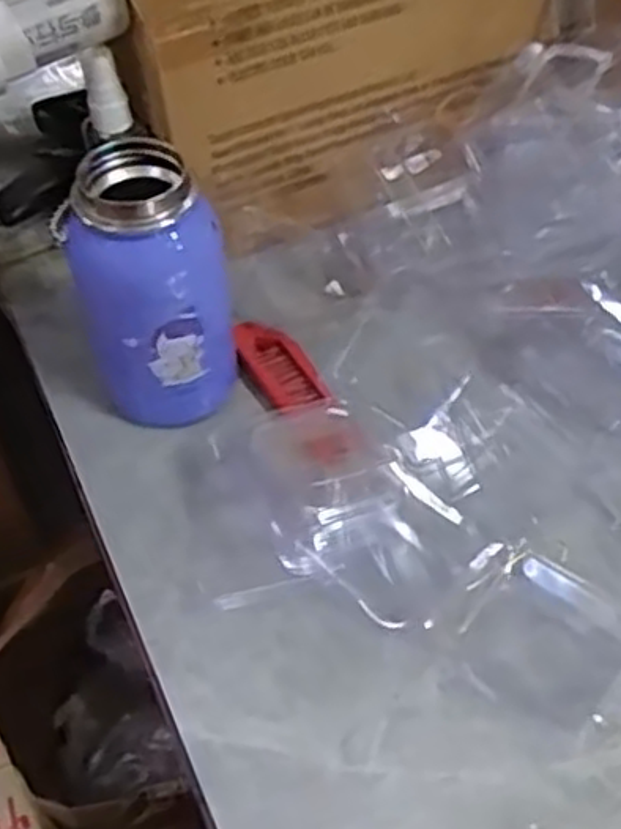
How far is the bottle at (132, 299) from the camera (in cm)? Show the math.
Edge pixels: (108, 140), (199, 421)
True size: about 14.9 cm
Size in the image = sqrt((199 - 108)^2 + (421 - 140)^2) = 295 px
Focal length: about 950 px
Distance from the camera = focal length * true size / size in the image = 950 * 14.9 / 295 = 48.0 cm
